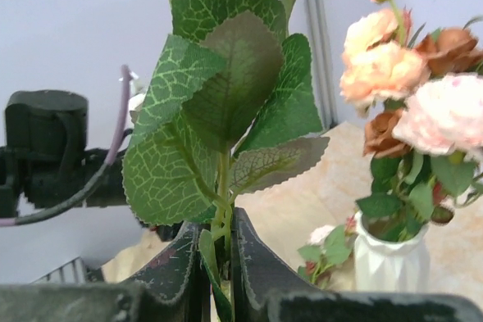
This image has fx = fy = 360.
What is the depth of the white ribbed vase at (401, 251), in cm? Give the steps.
Physical size ≈ 7.5 cm
Edge pixels: (353, 251), (428, 252)
Size in pixels = √((428 − 353)² + (252 − 251)²) = 75 px
Distance = focal length × physical size ÷ size in pixels = 360 × 7.5 ÷ 75 = 36.0 cm
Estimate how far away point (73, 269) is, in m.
0.78
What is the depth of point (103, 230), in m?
0.81
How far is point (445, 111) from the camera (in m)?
0.23
